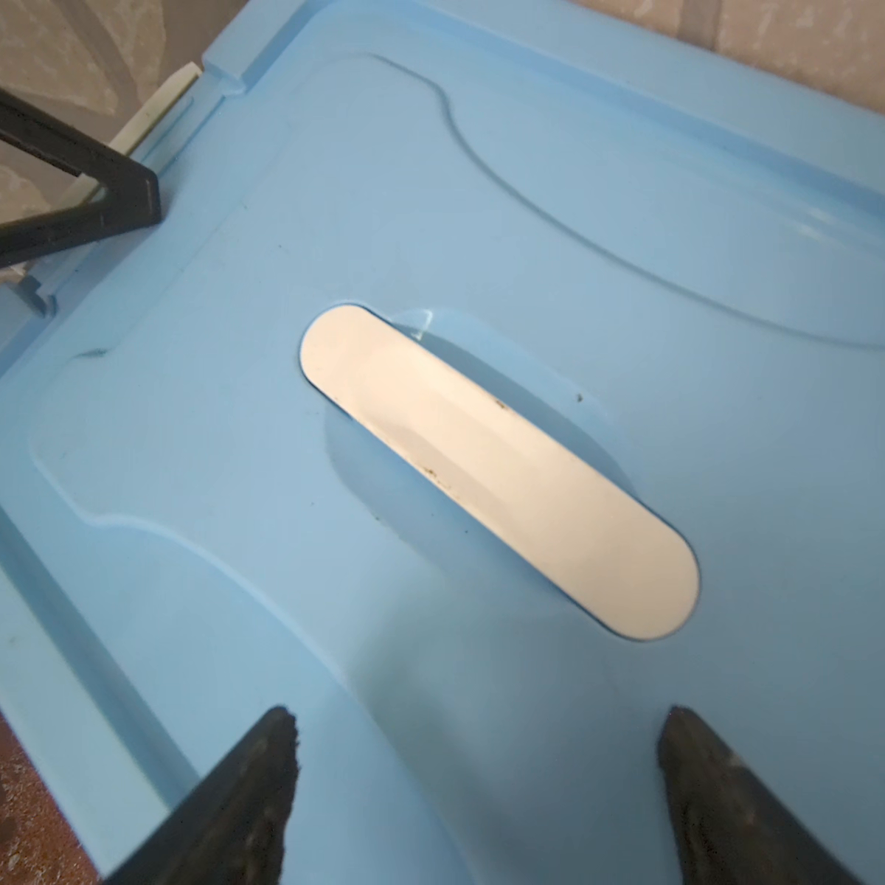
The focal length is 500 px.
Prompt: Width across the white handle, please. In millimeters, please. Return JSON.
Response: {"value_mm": 24}

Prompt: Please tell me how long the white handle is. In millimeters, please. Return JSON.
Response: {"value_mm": 111}

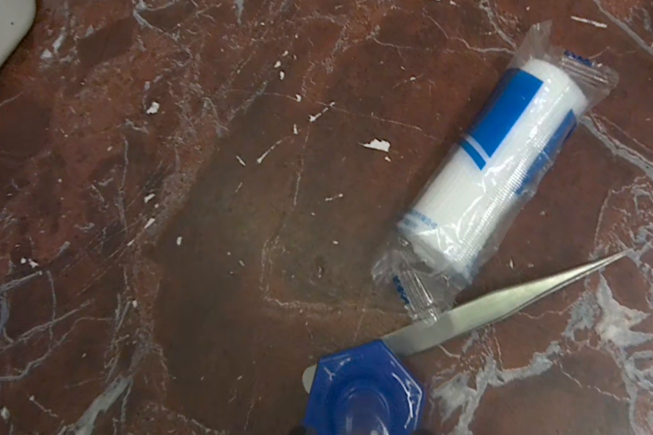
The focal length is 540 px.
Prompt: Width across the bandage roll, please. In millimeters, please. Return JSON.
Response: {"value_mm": 33}

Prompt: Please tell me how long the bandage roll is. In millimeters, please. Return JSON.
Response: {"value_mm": 112}

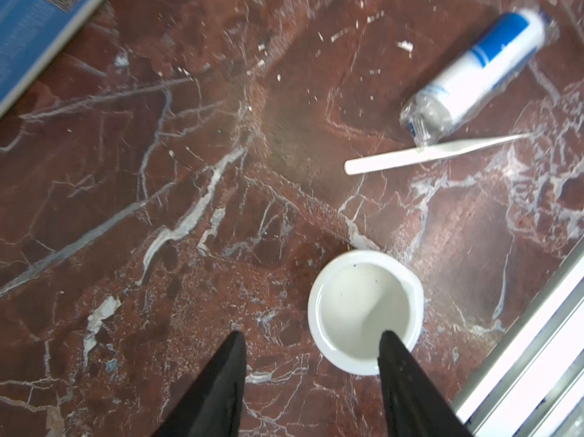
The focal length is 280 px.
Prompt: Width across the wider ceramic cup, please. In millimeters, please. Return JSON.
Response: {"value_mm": 70}

